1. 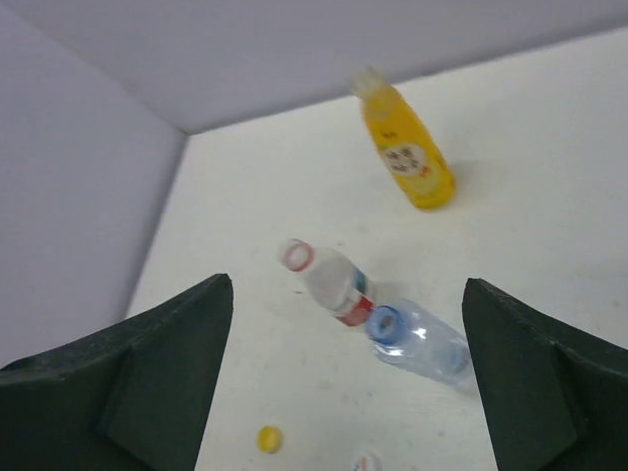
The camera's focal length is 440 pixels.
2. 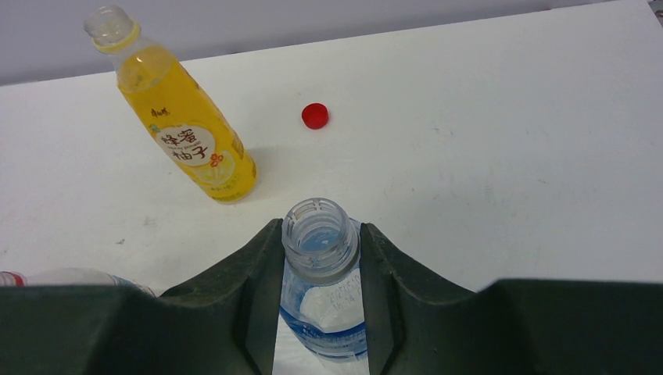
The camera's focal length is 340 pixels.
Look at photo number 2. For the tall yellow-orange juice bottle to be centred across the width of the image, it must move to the right.
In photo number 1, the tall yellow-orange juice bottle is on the right.
